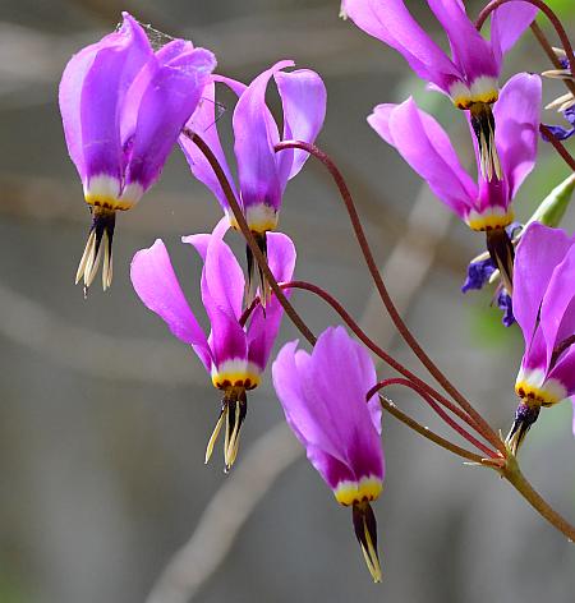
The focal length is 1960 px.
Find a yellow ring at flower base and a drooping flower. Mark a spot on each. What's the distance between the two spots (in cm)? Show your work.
Yellow ring at flower base: pixel (111, 193), depth ≈ 18.6 cm
Drooping flower: pixel (125, 123), depth ≈ 18.7 cm
Difference across the image ≈ 0.7 cm
Depth difference = 18.7 - 18.6 = 0.1 cm
Distance = sqrt(difference across the image^2 + depth difference^2) = sqrt(0.7^2 + 0.1^2) = 0.7 cm
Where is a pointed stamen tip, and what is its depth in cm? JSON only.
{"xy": [367, 537], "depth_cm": 19.5}
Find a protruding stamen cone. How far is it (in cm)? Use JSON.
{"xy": [97, 249], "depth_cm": 18.8}
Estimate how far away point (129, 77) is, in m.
0.184
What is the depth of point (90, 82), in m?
0.183
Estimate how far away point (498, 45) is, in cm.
19.9
